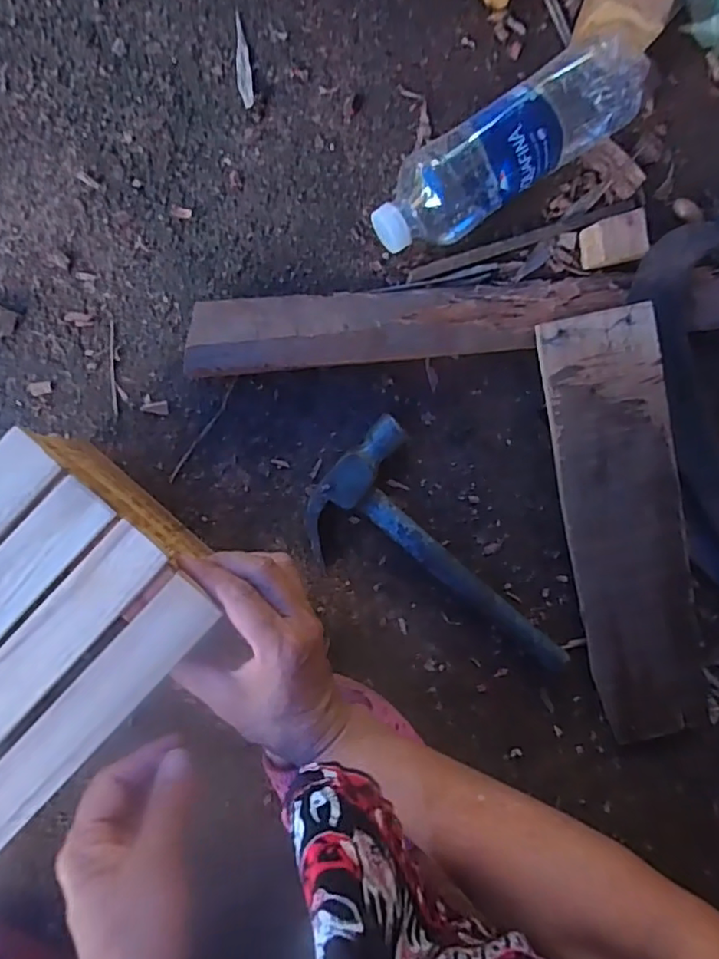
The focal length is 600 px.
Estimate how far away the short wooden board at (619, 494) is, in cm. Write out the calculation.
Opposite edges: (593, 312), (658, 737)
Physical size: about 32.6 cm
Size in the image = sqrt((658 - 593)^2 + (737 - 312)^2) = 430 px
Depth = focal length * physical size / size in the image = 600 * 32.6 / 430 = 45.5 cm
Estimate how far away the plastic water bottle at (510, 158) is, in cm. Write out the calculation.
Opposite edges: (378, 239), (645, 55)
Physical size: about 23.1 cm
Size in the image = sqrt((645 - 378)^2 + (239 - 55)^2) = 324 px
Depth = focal length * physical size / size in the image = 600 * 23.1 / 324 = 42.8 cm
